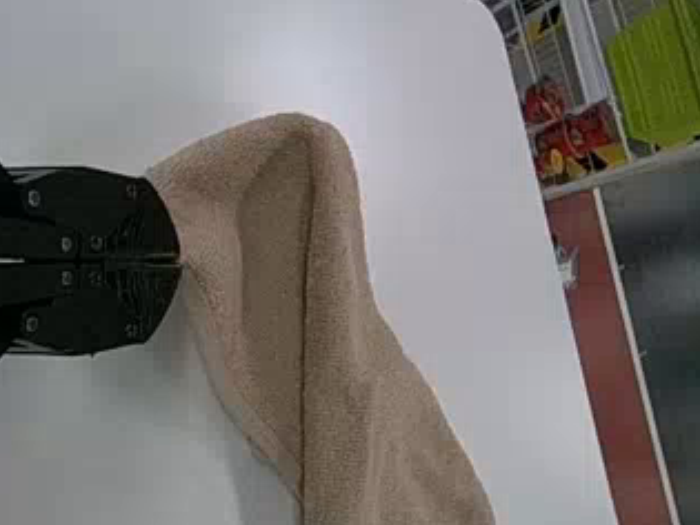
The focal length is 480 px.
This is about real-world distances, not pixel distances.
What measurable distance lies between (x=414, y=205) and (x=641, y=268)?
3.312 metres

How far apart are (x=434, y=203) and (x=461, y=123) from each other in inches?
4.01

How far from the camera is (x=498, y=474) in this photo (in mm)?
390

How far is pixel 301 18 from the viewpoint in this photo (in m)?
0.338

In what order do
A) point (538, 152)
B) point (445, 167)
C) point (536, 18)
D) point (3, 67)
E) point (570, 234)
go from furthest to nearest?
point (570, 234)
point (536, 18)
point (538, 152)
point (445, 167)
point (3, 67)

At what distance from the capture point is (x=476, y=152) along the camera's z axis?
1.507 feet

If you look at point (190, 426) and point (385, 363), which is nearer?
point (190, 426)

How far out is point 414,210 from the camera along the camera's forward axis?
0.381 meters

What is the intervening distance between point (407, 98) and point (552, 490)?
37.1 centimetres

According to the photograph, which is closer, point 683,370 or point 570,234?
point 570,234

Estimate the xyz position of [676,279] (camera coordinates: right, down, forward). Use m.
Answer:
(2.444, 0.124, 3.621)

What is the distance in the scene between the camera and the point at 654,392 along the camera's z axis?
2889 mm

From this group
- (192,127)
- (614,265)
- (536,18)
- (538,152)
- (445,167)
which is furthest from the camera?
(614,265)

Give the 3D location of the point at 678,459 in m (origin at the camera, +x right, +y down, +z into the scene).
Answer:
(1.991, 1.192, 2.929)

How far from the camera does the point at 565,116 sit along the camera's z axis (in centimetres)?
145.6

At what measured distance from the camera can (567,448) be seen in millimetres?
470

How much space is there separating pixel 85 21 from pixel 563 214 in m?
2.584

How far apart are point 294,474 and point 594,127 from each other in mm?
1460

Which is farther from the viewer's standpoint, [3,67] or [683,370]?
[683,370]

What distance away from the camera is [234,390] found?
9.72 inches

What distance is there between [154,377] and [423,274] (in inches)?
8.43

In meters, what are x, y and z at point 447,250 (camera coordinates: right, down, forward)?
(0.081, -0.010, 0.400)

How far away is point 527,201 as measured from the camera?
1.665 ft
